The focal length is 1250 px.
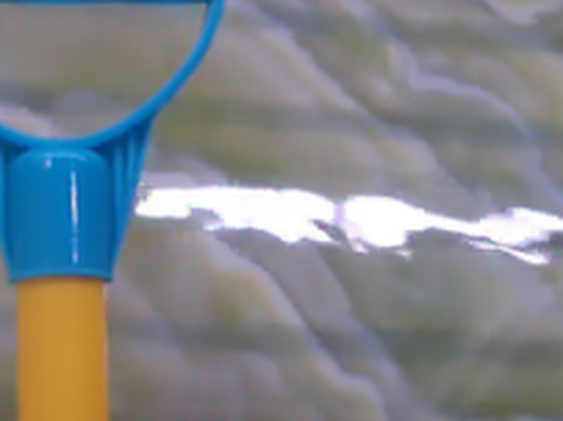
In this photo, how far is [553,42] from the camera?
1.535 feet

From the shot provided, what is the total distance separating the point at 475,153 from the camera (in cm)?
43.2

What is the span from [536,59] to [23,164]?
0.328 m

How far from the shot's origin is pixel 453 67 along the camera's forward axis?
44.8 cm

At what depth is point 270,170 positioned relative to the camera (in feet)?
1.323

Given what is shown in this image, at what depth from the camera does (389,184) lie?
415mm

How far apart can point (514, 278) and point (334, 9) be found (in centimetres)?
11.1

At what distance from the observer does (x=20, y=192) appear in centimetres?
15.9

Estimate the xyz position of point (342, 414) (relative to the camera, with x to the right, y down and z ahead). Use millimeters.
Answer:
(18, 59, 367)

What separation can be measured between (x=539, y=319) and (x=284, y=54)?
11.9 centimetres

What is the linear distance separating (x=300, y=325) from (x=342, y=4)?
127 millimetres

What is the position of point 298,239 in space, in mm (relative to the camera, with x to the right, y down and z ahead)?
(5, 9, 393)

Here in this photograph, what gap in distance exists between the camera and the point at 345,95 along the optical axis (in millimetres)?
428

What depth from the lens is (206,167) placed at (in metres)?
0.396

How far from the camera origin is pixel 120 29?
1.356 feet

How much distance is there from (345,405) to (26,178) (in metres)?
0.225

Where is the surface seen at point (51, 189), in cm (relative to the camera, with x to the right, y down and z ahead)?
(-2.9, -0.3, 15.8)
